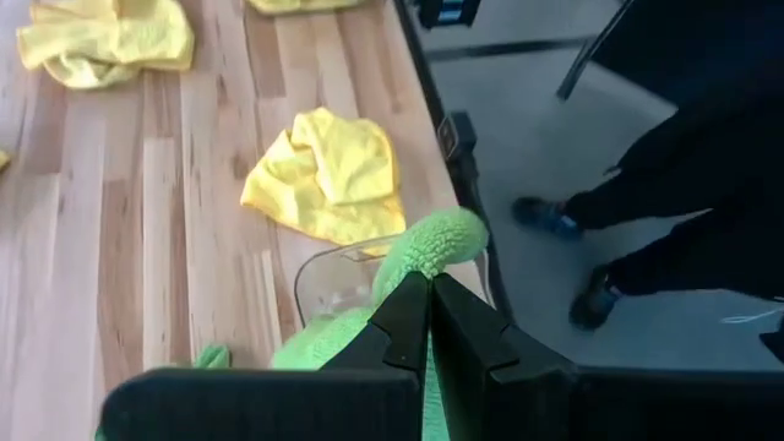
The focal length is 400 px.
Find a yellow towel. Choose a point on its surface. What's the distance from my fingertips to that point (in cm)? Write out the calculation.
Where the fingertips would meet: pixel (431, 293), depth ~ 11.0 cm
Yellow towel: pixel (322, 183), depth ~ 45.7 cm
Ahead = object depth - fingertip depth = 45.7 - 11.0 = 34.7 cm
Right of the fingertips ~ -9.3 cm
Down from the fingertips ~ -6.6 cm
Total distance = sqrt(ahead**2 + right**2 + down**2) = sqrt(34.7**2 + (-9.3)**2 + (-6.6)**2) = 36.5 cm
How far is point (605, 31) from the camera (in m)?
1.61
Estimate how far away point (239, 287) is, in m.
0.42
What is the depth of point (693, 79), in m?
1.55
